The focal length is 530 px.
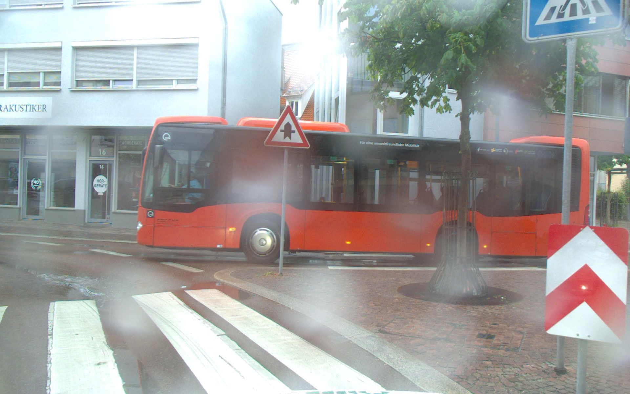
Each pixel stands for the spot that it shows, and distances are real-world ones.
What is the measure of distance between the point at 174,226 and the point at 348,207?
378cm

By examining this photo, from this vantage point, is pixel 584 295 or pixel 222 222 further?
pixel 222 222

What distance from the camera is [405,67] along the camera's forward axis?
8876mm

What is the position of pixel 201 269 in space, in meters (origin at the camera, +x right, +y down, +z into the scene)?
(-2.33, 1.41, 10.40)

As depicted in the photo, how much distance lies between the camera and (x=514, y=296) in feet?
12.3

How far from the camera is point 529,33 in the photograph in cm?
472

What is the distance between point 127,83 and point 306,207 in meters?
9.78

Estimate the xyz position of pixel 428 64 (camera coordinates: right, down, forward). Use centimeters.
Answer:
(164, -187, 800)

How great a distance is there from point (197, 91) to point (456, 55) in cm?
1147

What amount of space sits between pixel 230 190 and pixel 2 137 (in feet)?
47.6

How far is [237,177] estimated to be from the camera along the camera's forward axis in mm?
11343

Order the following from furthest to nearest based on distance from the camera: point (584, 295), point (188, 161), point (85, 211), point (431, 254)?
1. point (85, 211)
2. point (431, 254)
3. point (188, 161)
4. point (584, 295)

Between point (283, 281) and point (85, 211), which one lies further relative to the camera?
point (85, 211)

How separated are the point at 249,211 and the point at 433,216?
13.7 feet

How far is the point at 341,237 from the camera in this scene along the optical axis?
11.7 metres

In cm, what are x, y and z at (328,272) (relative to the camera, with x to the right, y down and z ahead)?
(16, 141, 1000)

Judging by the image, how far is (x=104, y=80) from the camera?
59.1 ft

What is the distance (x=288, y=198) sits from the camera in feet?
38.4

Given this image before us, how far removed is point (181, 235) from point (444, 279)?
5.72m

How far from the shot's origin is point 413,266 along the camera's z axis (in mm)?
11668

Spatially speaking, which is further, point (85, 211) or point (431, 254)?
point (85, 211)

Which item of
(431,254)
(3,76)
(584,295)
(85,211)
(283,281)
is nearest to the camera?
(584,295)

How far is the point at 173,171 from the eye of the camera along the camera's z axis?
1110cm
